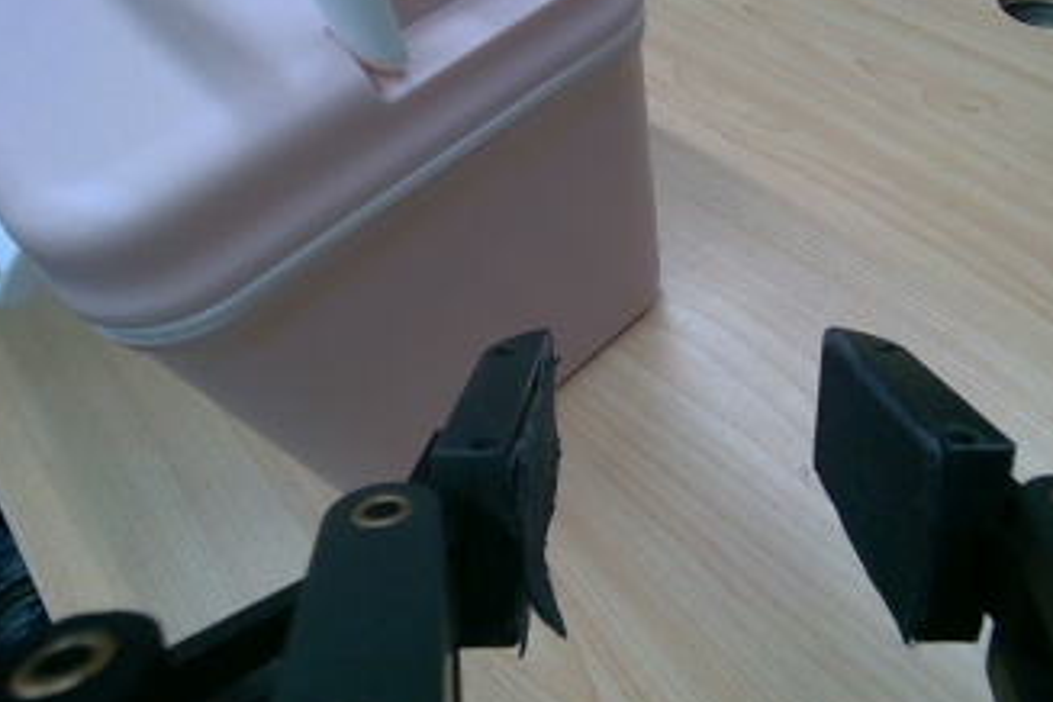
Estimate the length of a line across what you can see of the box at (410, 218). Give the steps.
Real size ~ 16.8 cm
Edge pixels: (1, 218), (652, 218)
Apparent size = 652 - 1 = 651 px
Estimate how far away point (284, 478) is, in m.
0.265
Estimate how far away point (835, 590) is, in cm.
22.3
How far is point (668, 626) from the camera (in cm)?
22.3
